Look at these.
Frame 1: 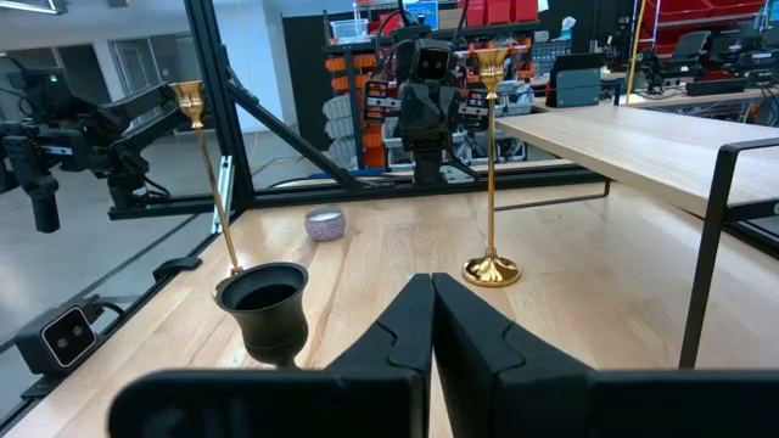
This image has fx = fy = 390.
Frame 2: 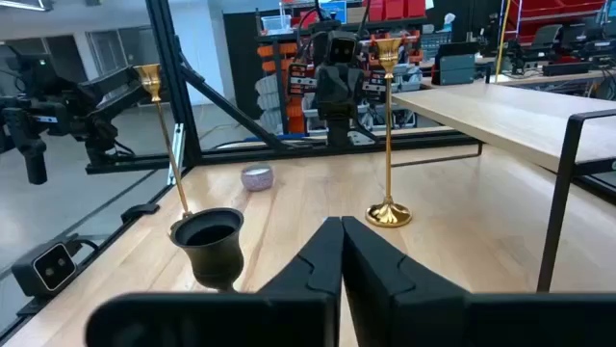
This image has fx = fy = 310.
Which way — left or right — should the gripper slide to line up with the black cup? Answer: left
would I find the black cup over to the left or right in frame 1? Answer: left
